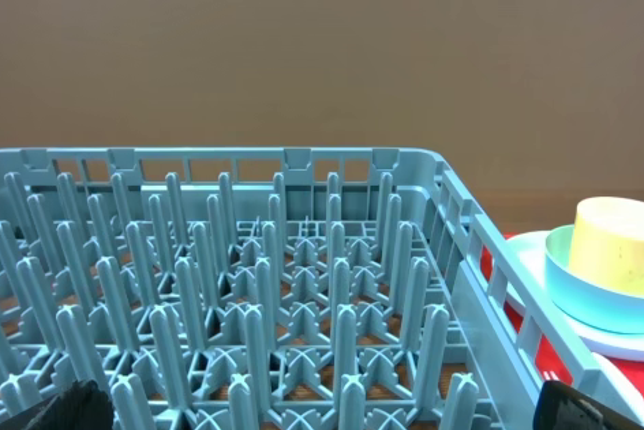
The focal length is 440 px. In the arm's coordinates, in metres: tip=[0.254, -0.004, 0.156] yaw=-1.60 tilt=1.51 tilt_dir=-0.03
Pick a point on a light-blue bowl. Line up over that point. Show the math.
Light-blue bowl: pixel (621, 313)
Going straight down, the gripper lands: below the picture
Gap right in the picture ≈ 0.235 m
Gap up in the picture ≈ 0.208 m
Picture right, in the arm's axes = (cos(yaw), sin(yaw)) = (cos(-1.60), sin(-1.60)) = (-0.029, -1.000)
Picture up, in the arm's axes = (-sin(yaw), cos(yaw)) = (1.000, -0.029)
Move = gap right · picture right + gap up · picture up = 0.235 · (-0.029, -1.000) + 0.208 · (1.000, -0.029) = (0.201, -0.241) m
Target = tip + move = (0.254, -0.004) + (0.201, -0.241) = (0.455, -0.245) m
Length of the move = √(0.201² + (-0.241)²) = 0.314 m
Lined up to begin with (within 0.02 m)? 0.314 ≥ 0.02, so no
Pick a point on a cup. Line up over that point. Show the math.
Cup: pixel (631, 234)
Going straight down, the gripper lands: below the picture
Gap right in the picture ≈ 0.233 m
Gap up in the picture ≈ 0.228 m
Picture right, in the arm's axes = (cos(yaw), sin(yaw)) = (cos(-1.60), sin(-1.60)) = (-0.029, -1.000)
Picture up, in the arm's axes = (-sin(yaw), cos(yaw)) = (1.000, -0.029)
Move = gap right · picture right + gap up · picture up = 0.233 · (-0.029, -1.000) + 0.228 · (1.000, -0.029) = (0.221, -0.240) m
Target = tip + move = (0.254, -0.004) + (0.221, -0.240) = (0.475, -0.244) m
Length of the move = √(0.221² + (-0.240)²) = 0.326 m
Lined up to begin with (within 0.02 m)? 0.326 ≥ 0.02, so no
